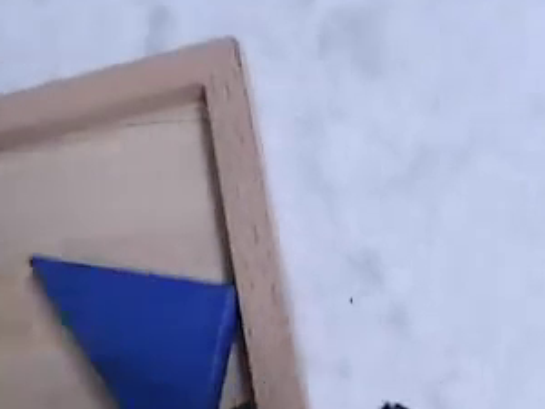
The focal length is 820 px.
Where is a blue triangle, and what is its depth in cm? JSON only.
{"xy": [140, 337], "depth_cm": 17.7}
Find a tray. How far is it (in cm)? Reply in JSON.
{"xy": [257, 253], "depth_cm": 17.6}
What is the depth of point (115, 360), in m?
0.178
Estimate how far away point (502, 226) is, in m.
0.179
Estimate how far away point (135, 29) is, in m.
0.201
